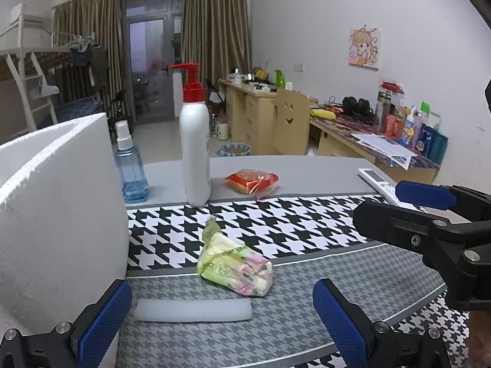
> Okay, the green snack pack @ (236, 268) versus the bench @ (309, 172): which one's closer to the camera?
I'd say the green snack pack.
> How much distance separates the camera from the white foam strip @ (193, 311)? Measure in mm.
Around 183 millimeters.
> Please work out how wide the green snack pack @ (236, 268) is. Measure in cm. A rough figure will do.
5 centimeters wide.
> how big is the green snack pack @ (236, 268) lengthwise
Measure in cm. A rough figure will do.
It comes to about 8 centimeters.
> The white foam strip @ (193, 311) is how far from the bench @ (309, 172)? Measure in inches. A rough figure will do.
I get 14 inches.
